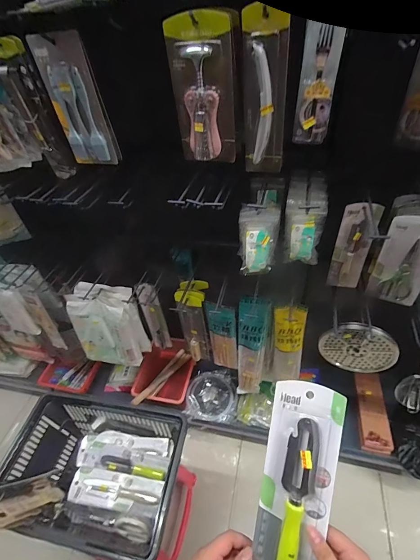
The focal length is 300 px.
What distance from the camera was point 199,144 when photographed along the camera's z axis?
0.56 metres

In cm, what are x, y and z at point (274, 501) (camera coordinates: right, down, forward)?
(8.7, 29.6, 40.1)

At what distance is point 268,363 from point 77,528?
0.78 meters

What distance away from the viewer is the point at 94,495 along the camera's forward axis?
82.0 cm

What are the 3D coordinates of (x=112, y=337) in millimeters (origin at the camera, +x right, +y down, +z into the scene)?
(-348, 204, 1068)

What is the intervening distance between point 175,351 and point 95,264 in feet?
2.05

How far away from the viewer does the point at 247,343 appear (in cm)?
101.4

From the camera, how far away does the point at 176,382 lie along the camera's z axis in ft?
4.85

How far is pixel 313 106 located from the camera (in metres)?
0.51

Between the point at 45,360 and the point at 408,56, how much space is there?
1.70m

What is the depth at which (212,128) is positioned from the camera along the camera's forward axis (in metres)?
0.54

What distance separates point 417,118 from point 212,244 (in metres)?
0.63

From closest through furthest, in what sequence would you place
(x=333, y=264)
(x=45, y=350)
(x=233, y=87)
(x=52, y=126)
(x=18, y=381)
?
(x=233, y=87) < (x=52, y=126) < (x=333, y=264) < (x=45, y=350) < (x=18, y=381)

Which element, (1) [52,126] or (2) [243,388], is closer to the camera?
(1) [52,126]

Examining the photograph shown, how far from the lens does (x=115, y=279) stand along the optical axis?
135.2 cm

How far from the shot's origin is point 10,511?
66.9 centimetres

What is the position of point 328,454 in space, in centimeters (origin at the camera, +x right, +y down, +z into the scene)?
(15.3, 22.5, 38.8)

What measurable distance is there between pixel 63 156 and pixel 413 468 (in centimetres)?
150.4

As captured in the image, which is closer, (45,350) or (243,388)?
(243,388)

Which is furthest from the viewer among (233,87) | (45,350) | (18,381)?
(18,381)

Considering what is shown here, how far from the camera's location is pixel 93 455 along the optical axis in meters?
0.89

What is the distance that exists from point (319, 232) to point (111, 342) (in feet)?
2.63

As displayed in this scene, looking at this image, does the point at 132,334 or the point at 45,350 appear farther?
the point at 45,350
